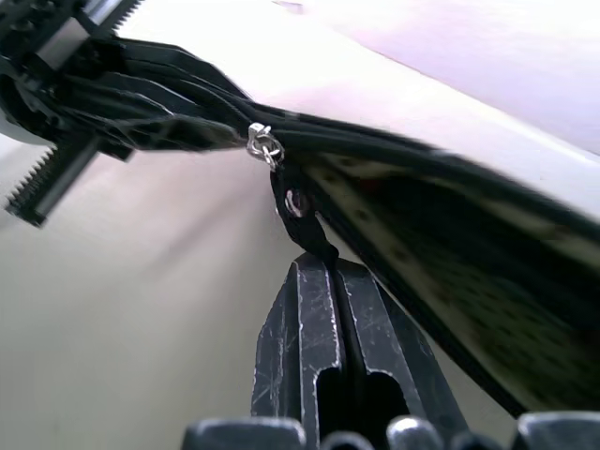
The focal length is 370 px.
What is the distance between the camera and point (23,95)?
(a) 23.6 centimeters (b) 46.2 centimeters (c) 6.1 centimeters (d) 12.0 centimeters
(d)
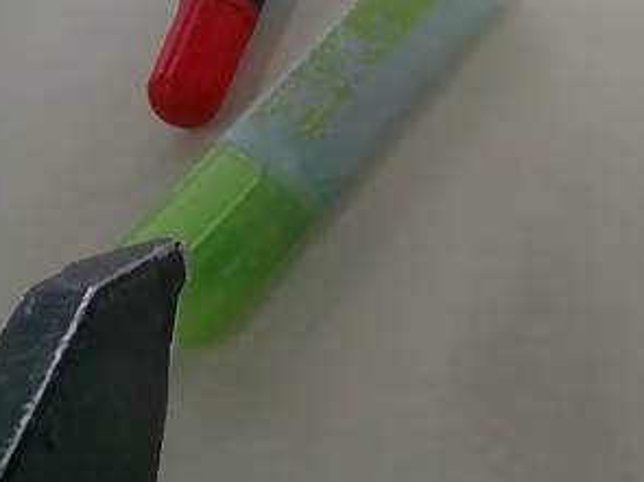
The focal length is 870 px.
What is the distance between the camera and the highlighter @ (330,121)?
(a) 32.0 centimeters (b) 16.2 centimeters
(b)
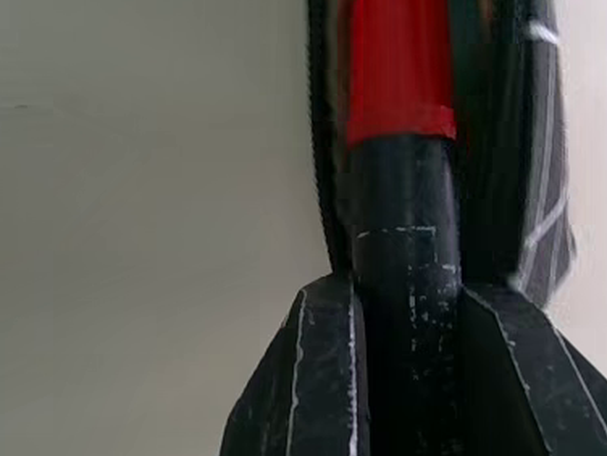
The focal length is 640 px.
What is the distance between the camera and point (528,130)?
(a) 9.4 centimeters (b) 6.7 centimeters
(a)
